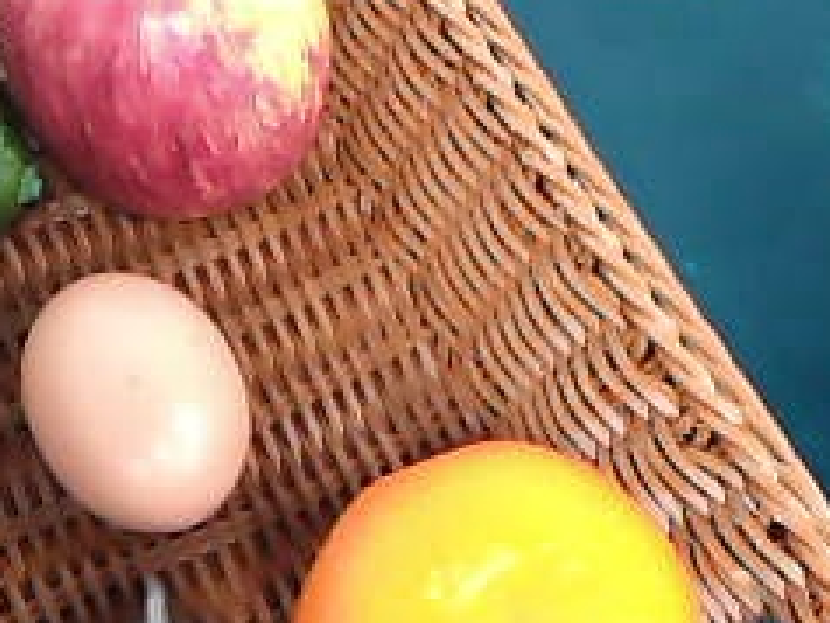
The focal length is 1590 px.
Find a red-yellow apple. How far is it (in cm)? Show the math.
Position in the image: (162, 19)
Edge pixels: (7, 74), (323, 11)
Span in the image = sqrt((323 - 7)^2 + (74 - 11)^2) = 322 px
Physical span: about 6.7 cm
Depth = focal length * physical span / span in the image = 1590 * 6.7 / 322 = 33.1 cm
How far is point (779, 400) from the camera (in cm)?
37.6
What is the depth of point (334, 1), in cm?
38.4
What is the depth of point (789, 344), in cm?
38.4
